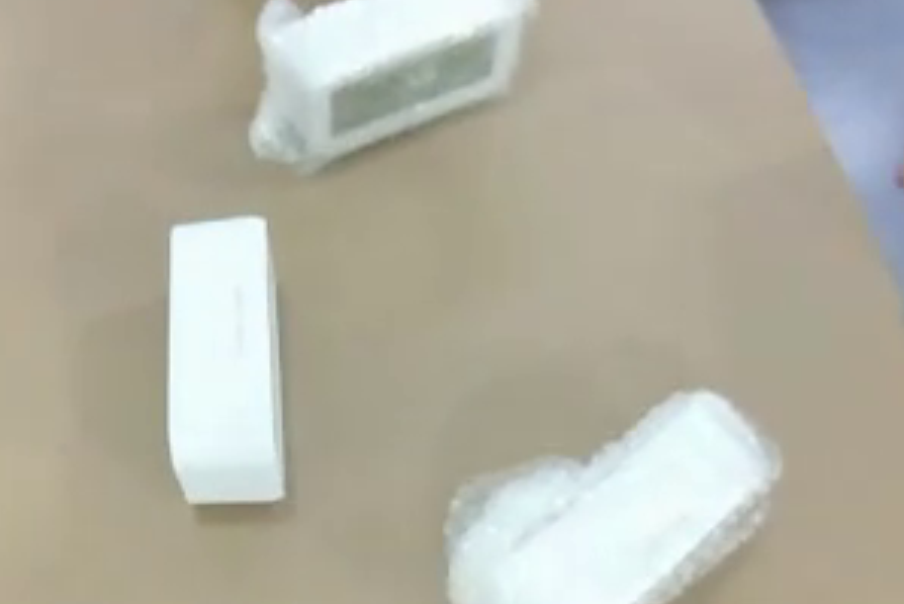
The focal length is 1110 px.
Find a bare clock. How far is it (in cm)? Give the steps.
Location: (229, 356)
Endpoints: (216, 220), (228, 502)
Apparent span = sqrt((228 - 216)**2 + (502 - 220)**2) = 282 px
Actual span ~ 13.9 cm
Distance = focal length * actual span / apparent span = 1110 * 13.9 / 282 = 54.7 cm
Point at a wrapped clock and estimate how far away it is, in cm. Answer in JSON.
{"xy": [617, 529], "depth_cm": 44.5}
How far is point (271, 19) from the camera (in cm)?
59.9
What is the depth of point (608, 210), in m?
0.629
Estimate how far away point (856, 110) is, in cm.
189.2
